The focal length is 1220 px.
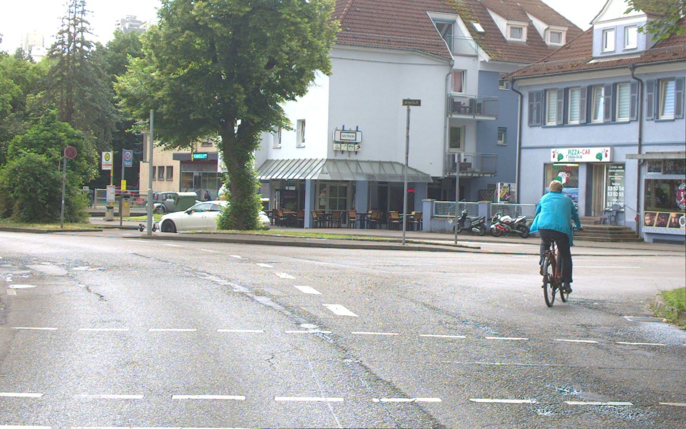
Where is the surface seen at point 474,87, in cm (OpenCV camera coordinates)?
(688, -624, 6292)

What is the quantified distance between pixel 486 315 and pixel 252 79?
26008mm

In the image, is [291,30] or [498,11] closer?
[291,30]

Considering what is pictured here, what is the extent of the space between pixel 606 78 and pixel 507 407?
45.6 m

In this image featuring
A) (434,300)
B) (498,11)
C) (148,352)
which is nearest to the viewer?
(148,352)

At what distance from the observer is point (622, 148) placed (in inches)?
2025

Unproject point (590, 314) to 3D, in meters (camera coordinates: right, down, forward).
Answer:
(3.38, 1.40, 16.58)

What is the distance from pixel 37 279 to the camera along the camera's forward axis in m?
19.5

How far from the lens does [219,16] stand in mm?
35303

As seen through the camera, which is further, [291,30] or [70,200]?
[70,200]

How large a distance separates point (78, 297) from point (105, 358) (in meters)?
6.04

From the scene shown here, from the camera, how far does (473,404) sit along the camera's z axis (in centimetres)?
879

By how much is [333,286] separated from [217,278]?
7.32ft

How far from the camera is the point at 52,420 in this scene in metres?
7.80

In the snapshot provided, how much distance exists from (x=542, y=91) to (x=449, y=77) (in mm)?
5796

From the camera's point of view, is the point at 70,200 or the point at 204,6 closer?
the point at 204,6

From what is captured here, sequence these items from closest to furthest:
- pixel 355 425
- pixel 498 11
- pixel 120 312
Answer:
pixel 355 425, pixel 120 312, pixel 498 11

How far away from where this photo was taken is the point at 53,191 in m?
45.4

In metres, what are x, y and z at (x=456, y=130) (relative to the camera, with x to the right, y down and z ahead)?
(5.75, -3.91, 60.75)

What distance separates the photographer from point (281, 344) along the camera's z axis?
11.9m

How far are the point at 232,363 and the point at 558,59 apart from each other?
48460 millimetres

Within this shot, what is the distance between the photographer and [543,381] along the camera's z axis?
33.1ft

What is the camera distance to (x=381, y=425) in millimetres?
7997
